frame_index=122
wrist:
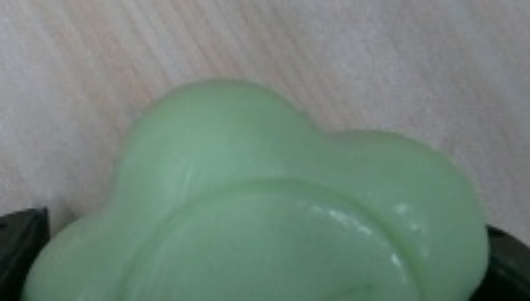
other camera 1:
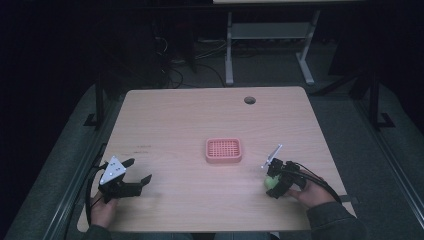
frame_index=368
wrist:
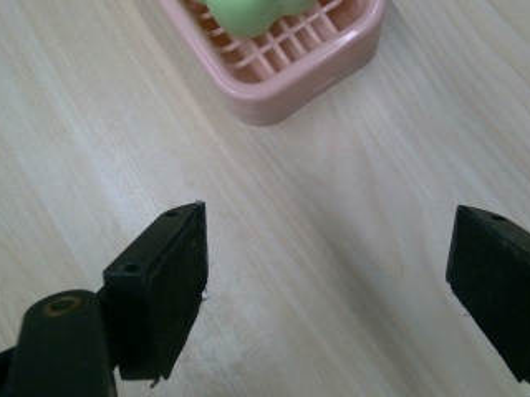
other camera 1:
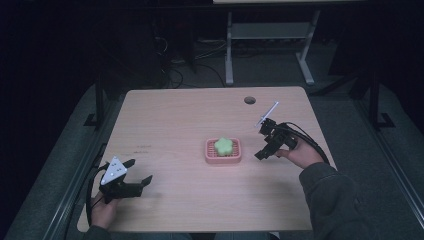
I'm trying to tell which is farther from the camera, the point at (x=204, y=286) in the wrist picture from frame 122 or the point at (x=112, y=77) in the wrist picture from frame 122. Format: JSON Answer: {"value": "point at (x=112, y=77) in the wrist picture from frame 122"}
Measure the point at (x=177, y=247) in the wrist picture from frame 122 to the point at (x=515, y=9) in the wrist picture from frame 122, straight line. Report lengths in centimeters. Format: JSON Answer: {"value_cm": 8}
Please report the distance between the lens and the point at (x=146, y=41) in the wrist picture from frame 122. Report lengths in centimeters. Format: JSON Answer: {"value_cm": 10}
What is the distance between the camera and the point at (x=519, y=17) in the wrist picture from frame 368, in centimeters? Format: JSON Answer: {"value_cm": 17}
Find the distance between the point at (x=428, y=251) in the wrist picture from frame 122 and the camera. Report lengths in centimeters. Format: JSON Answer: {"value_cm": 7}
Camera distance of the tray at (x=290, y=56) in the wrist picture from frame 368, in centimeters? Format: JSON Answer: {"value_cm": 16}
